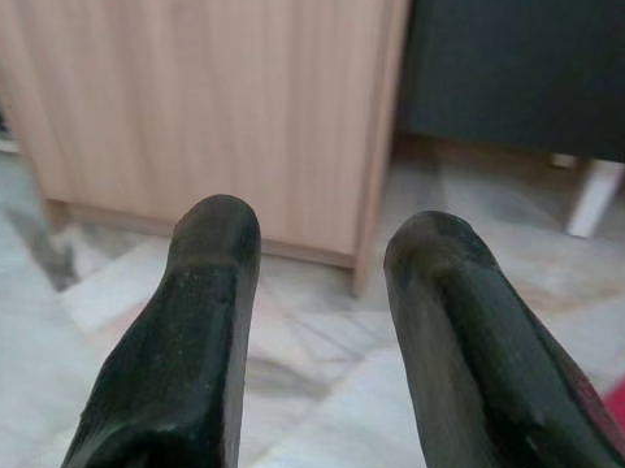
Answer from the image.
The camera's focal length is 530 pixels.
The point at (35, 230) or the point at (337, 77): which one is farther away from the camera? The point at (35, 230) is further away.
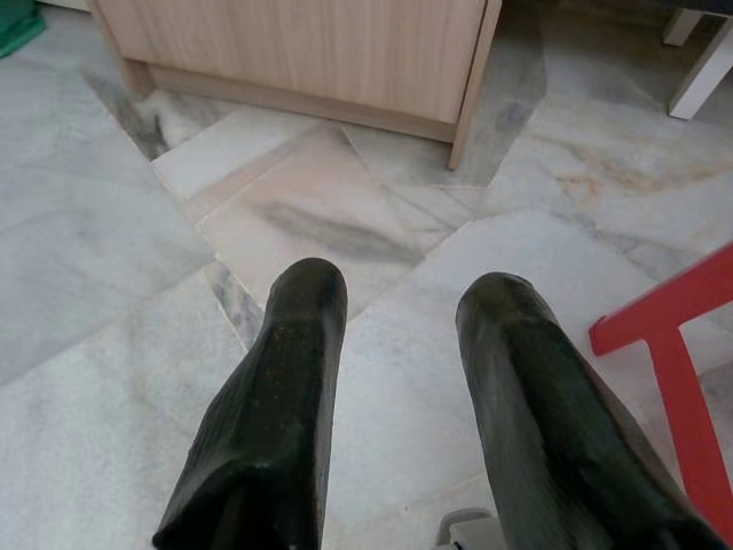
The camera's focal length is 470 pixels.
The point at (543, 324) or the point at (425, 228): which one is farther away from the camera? The point at (425, 228) is further away.
